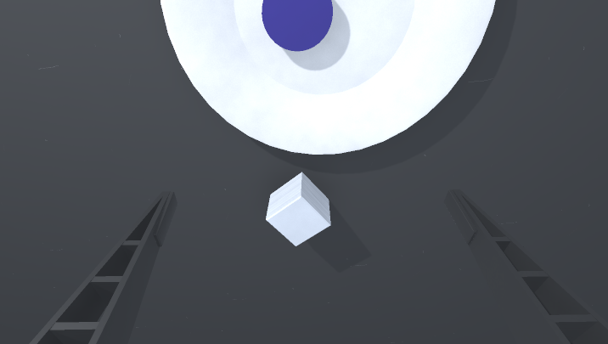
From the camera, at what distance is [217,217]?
39.6 centimetres

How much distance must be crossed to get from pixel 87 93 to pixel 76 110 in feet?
0.086

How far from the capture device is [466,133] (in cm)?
33.3

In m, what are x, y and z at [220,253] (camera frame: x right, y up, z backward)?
(-0.114, -0.112, -0.429)

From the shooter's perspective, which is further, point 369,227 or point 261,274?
point 261,274

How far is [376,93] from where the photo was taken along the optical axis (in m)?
0.304

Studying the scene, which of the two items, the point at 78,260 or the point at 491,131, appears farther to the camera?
the point at 78,260

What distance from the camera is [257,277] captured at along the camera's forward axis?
1.479 ft

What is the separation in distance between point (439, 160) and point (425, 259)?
0.150 metres

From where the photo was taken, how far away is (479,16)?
0.849 ft

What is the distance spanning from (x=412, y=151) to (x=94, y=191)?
0.378 m

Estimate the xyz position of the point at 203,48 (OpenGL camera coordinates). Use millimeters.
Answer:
(-90, 110, -279)

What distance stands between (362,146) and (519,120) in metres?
0.160

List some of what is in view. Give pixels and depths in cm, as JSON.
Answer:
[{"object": "plate", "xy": [357, 64], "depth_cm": 29.5}, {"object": "cube", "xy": [299, 210], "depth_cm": 32.6}, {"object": "cap", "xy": [297, 11], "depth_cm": 26.0}]

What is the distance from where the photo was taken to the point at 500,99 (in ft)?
1.032

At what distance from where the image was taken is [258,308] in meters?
0.487

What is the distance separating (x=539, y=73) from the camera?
30.1 centimetres
